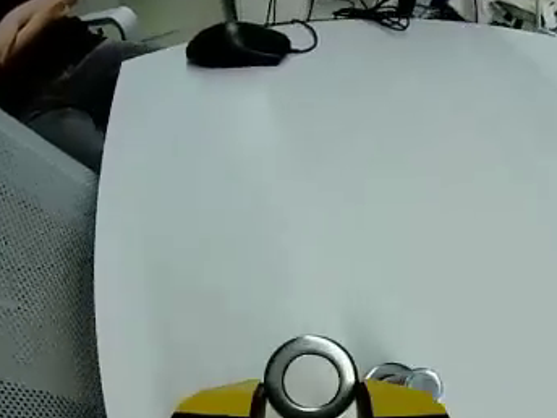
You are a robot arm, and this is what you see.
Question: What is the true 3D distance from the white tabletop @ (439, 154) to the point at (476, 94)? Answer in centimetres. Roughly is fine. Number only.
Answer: 12

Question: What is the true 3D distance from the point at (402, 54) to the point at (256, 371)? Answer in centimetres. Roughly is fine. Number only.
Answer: 35

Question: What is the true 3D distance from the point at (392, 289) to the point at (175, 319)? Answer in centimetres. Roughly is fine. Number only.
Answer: 14

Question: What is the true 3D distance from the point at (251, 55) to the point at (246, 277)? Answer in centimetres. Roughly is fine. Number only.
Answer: 23

